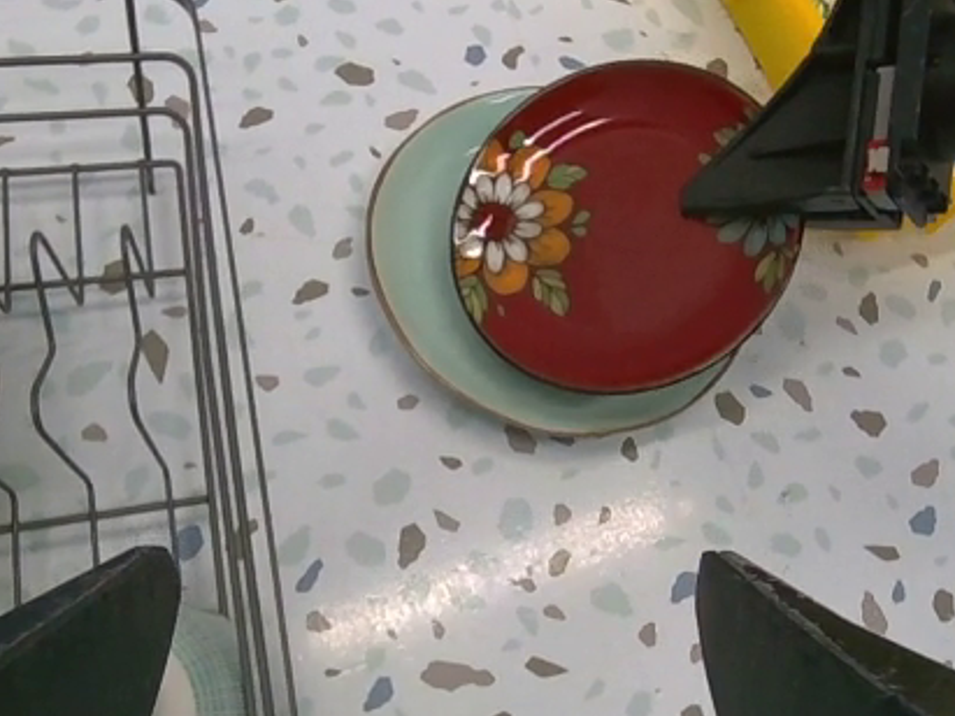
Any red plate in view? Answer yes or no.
yes
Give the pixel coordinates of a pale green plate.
<417, 291>
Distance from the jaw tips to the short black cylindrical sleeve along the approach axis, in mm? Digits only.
not visible
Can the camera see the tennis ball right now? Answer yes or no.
no
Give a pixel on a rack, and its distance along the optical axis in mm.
<75, 389>, 404 millimeters
